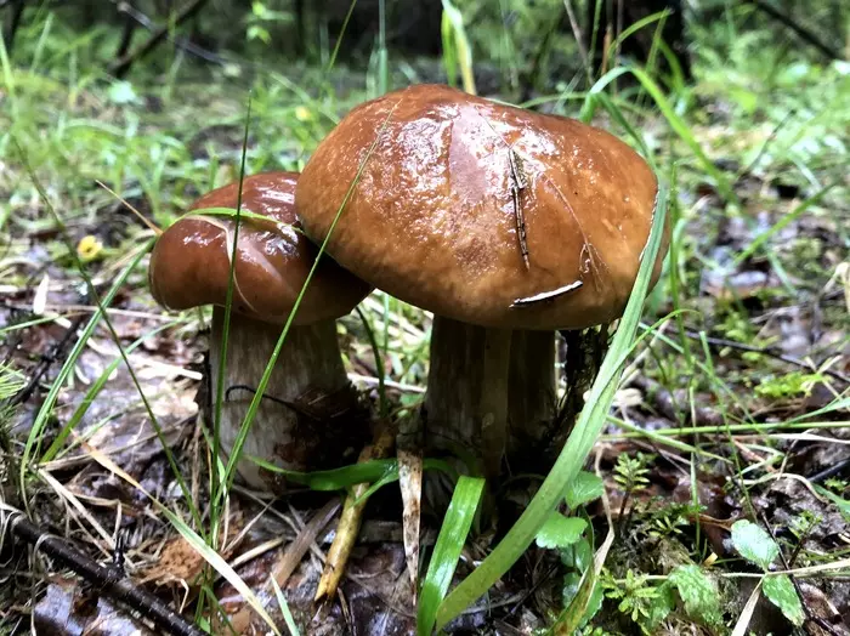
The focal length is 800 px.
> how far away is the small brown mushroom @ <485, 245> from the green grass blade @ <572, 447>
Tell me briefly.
roughly 57mm
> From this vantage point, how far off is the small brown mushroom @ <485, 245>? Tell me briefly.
Approximately 212mm.
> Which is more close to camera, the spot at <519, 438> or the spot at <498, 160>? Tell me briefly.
The spot at <498, 160> is in front.
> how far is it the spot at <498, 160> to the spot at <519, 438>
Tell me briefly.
It comes to 109mm.
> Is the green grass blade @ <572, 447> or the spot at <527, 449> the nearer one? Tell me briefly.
The green grass blade @ <572, 447> is in front.
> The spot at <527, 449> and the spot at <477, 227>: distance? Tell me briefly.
Looks like 102mm.
